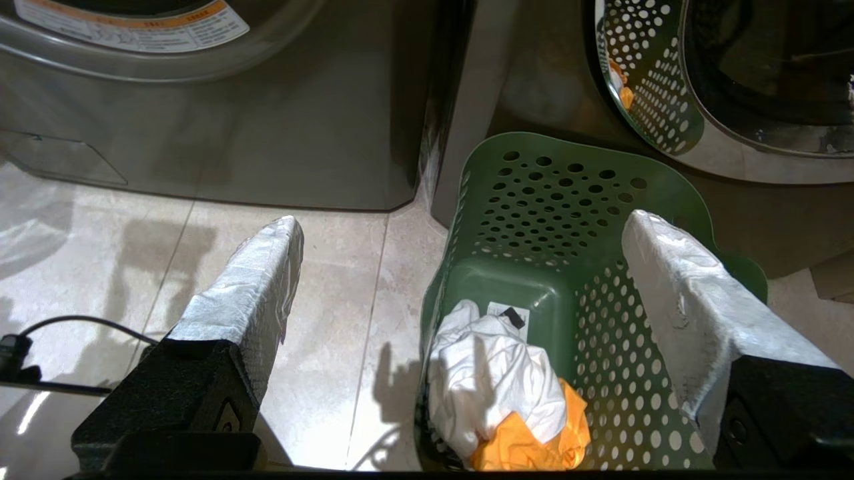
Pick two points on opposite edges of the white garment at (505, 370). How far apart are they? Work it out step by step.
True size ~ 15.6 cm
Endpoints: (430, 388), (548, 361)
Size in pixels = sqrt((548 - 430)**2 + (388 - 361)**2) = 121 px
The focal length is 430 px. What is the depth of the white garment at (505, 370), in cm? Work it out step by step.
Distance = focal length * true size / size in pixels = 430 * 15.6 / 121 = 55.4 cm
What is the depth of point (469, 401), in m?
0.509
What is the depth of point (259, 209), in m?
0.742
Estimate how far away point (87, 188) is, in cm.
72.2
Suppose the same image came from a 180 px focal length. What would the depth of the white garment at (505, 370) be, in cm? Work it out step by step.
Distance = focal length * true size / size in pixels = 180 * 15.6 / 121 = 23.2 cm
